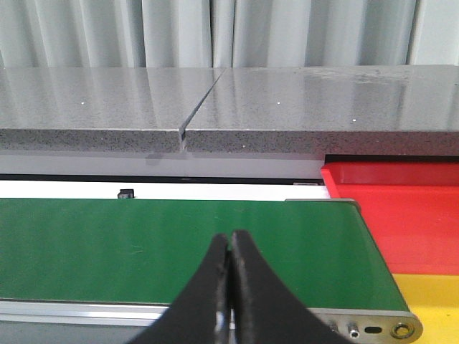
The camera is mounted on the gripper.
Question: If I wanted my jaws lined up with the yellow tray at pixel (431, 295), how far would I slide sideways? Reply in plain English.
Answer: Seen from the wrist camera, the yellow tray is offset from the fingertips by 7.2 inches right.

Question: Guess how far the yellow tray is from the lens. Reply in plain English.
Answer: The picture puts the yellow tray at a depth of 12.9 inches.

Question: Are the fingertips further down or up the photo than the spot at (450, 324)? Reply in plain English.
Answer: The fingertips are further up in the photo.

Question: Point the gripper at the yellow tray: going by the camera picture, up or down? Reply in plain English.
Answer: Seen from the hand camera, aiming at the yellow tray calls for a shift down.

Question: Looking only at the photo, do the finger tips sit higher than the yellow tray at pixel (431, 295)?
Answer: Yes.

